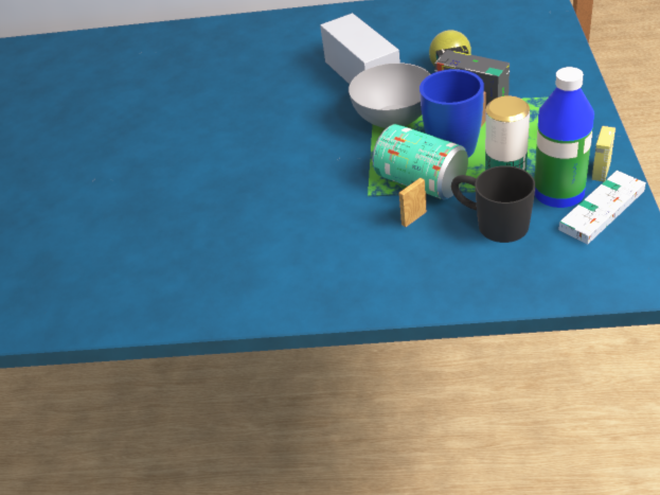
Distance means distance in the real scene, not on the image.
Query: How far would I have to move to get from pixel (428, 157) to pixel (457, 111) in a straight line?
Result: About 79 mm.
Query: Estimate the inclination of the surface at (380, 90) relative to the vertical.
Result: About 38°.
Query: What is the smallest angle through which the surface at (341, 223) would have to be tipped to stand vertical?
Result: About 90°.
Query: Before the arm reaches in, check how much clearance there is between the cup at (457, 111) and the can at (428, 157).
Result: About 11 mm.
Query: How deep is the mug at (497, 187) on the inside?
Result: About 64 mm.
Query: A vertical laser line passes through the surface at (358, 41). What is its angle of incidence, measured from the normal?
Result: About 0°.
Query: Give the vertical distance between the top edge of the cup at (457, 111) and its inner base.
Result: About 101 mm.
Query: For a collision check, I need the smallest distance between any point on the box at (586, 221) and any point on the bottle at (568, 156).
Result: About 9 mm.
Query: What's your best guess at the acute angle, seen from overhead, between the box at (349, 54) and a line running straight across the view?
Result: About 63°.
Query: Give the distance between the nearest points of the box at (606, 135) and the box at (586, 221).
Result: About 7 mm.
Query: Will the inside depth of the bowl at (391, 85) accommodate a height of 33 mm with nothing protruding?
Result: Yep.
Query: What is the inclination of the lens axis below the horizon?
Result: About 43°.
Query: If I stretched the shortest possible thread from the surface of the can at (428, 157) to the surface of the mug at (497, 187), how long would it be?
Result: About 8 mm.
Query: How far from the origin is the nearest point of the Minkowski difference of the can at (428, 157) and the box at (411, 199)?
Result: About 8 mm.
